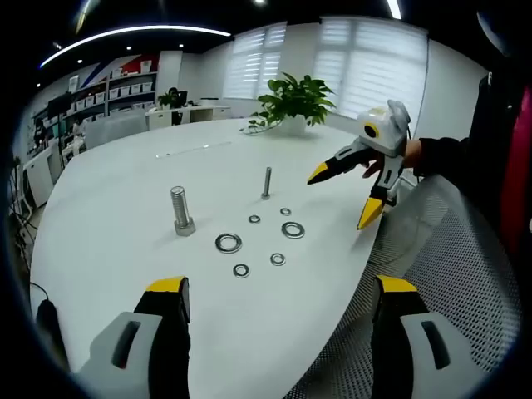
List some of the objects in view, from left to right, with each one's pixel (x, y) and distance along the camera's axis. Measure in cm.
1. large silver bolt: [184, 224]; 21.3 cm
2. large silver bolt: [265, 195]; 32.9 cm
3. white desk: [273, 262]; 21.0 cm
4. metal washer: [277, 259]; 21.4 cm
5. green potted plant: [292, 105]; 78.3 cm

